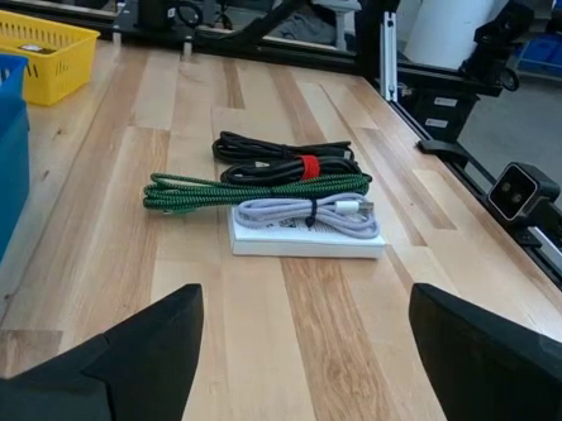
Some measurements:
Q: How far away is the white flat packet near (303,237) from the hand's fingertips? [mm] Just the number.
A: 216
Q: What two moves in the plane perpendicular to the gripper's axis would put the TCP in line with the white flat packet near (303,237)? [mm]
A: 12 to the right, 60 down
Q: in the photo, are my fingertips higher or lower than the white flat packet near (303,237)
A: lower
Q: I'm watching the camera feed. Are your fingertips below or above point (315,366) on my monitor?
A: above
